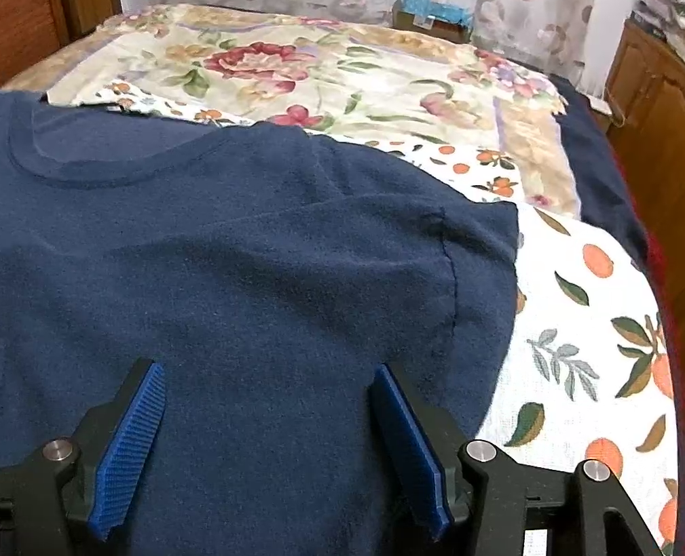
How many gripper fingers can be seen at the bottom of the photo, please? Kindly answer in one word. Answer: Two
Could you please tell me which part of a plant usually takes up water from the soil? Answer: The roots usually take up water from the soil.
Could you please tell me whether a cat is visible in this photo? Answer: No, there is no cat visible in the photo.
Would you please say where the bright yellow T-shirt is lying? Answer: The T-shirt is actually navy blue rather than bright yellow, and it is lying on the patterned fabric.
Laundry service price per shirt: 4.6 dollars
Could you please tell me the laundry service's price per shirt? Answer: The laundry service costs 4.6 dollars per shirt.
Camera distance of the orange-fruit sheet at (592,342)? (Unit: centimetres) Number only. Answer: 15.7
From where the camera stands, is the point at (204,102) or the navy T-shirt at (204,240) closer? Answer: navy T-shirt at (204,240)
